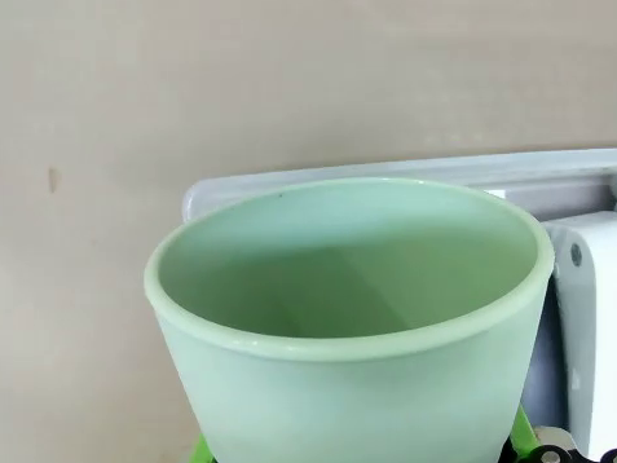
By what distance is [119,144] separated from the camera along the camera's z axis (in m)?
0.23

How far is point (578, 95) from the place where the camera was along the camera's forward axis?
0.22 meters

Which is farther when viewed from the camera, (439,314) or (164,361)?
(164,361)

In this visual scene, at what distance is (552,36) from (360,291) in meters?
0.19

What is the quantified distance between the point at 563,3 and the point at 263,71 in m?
0.17

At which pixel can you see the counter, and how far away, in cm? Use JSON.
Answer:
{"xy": [170, 66], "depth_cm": 22.7}

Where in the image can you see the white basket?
(453, 172)

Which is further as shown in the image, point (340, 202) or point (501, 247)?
point (340, 202)

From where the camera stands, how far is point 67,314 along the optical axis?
238 millimetres

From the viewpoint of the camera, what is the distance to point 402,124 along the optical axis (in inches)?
8.91

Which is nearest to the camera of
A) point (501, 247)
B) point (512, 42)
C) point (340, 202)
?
point (501, 247)

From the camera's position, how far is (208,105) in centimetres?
22.8

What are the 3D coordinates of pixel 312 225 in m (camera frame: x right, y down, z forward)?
(0.001, -0.002, 0.131)

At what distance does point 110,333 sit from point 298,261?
0.514ft

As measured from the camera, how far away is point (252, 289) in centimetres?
12.6

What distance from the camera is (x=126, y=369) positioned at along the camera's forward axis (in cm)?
24.0

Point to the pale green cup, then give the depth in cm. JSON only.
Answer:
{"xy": [349, 351], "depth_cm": 6.7}

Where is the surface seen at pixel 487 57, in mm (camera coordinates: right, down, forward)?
(93, -92, 223)

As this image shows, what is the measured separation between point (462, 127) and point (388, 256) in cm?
12.4

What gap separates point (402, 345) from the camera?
6.7 cm
